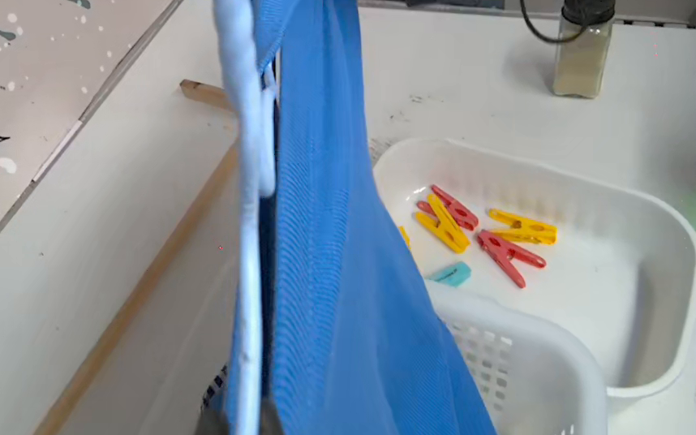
Camera-to-surface at [113, 43] range? (Unit: mm) 816
Find the real distance, not the image one, between the surface at [96, 191] and the surface at [113, 43]. (Unit: mm) 294
how far away is the surface at [72, 269] from the camera in this shot
(Unit: mm) 592
